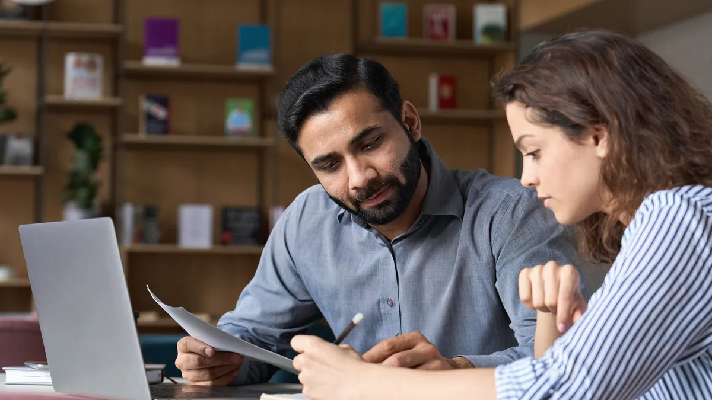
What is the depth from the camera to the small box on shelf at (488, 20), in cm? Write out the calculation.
Edges: (490, 3), (490, 43)
True span across the line of sight: about 24.5 cm
Span in pixels = 43 - 3 = 40 px
Focal length: about 830 px
Depth = focal length * true span / span in pixels = 830 * 24.5 / 40 = 508.4 cm
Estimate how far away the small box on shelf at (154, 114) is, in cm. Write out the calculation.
Edges: (154, 94), (154, 134)
True span across the line of sight: about 23.2 cm
Span in pixels = 134 - 94 = 40 px
Depth = focal length * true span / span in pixels = 830 * 23.2 / 40 = 481.4 cm
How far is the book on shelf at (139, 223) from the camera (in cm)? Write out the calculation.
Edges: (129, 202), (129, 244)
True span across the line of sight: about 24.3 cm
Span in pixels = 244 - 202 = 42 px
Depth = focal length * true span / span in pixels = 830 * 24.3 / 42 = 480.2 cm
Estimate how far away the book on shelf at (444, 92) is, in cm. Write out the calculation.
Edges: (436, 73), (436, 110)
True span across the line of sight: about 22.7 cm
Span in pixels = 110 - 73 = 37 px
Depth = focal length * true span / span in pixels = 830 * 22.7 / 37 = 509.2 cm
